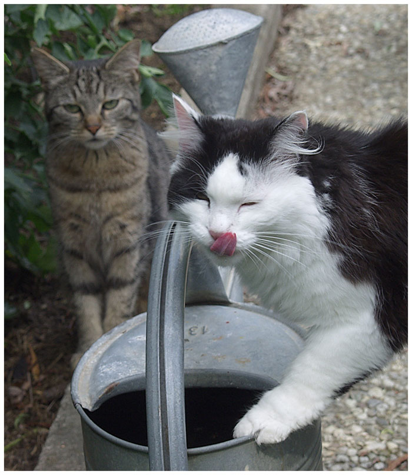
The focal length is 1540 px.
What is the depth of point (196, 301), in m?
1.297
